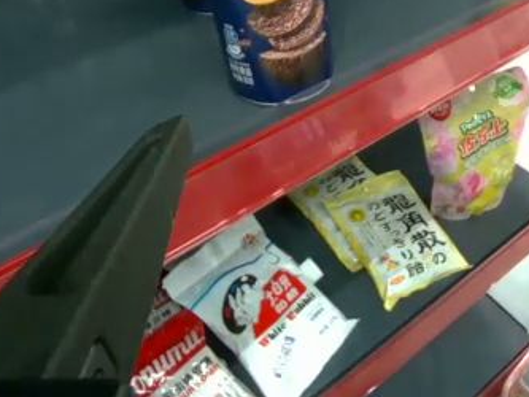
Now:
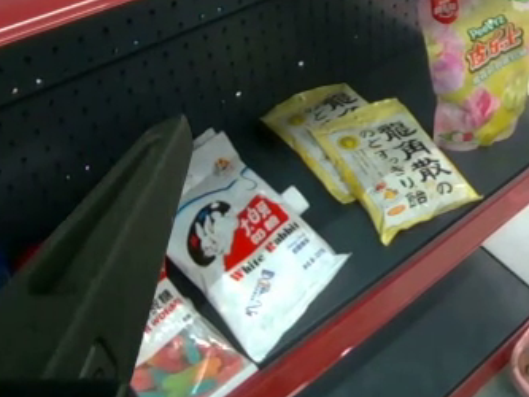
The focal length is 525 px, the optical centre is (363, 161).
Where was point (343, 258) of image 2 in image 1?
[353, 323]
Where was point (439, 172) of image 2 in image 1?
[434, 243]
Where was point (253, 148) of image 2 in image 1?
[275, 221]
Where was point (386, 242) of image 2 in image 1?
[389, 308]
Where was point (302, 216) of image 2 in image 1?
[317, 285]
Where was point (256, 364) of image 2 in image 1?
out of view
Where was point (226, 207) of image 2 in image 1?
[253, 279]
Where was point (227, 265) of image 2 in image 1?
[256, 333]
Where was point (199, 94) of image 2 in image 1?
hidden
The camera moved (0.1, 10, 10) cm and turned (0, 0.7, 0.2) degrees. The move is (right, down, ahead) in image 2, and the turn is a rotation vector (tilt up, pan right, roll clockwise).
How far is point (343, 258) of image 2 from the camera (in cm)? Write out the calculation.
Same point in image 1: (353, 323)
Lens distortion: small
Corrected for the turn = (353, 323) rotated by (0, -0.7, -0.2) degrees = (347, 323)
Shift in y = 323 - 258 = 65 px
Pixels from centre = 323 - 161 = 162 px
Depth = (focal length * move down - pixels from centre * move ahead) / shift = (525 * 10 - 162 * 10) / 65 = (5250 - 1620) / 65 = 3630 / 65 = 55.8 cm
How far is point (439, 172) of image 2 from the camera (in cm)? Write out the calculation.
Same point in image 1: (434, 243)
Lens distortion: small
Corrected for the turn = (434, 243) rotated by (0, -0.7, -0.2) degrees = (428, 243)
Shift in y = 243 - 172 = 71 px
Pixels from centre = 243 - 161 = 82 px
Depth = (focal length * move down - pixels from centre * move ahead) / shift = (525 * 10 - 82 * 10) / 71 = (5250 - 820) / 71 = 4430 / 71 = 62.4 cm
